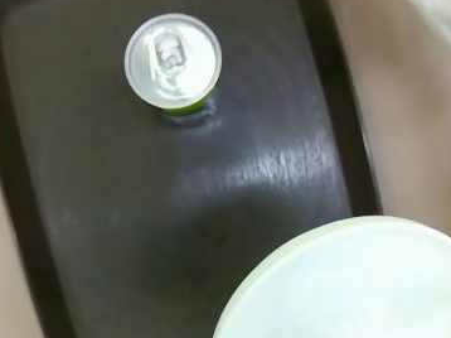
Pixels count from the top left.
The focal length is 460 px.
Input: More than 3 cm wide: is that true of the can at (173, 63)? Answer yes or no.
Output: yes
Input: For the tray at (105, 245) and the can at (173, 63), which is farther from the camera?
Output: the tray
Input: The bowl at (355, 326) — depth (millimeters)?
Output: roughly 150 mm
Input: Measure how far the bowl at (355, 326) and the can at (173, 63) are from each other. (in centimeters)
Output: roughly 15.9 cm
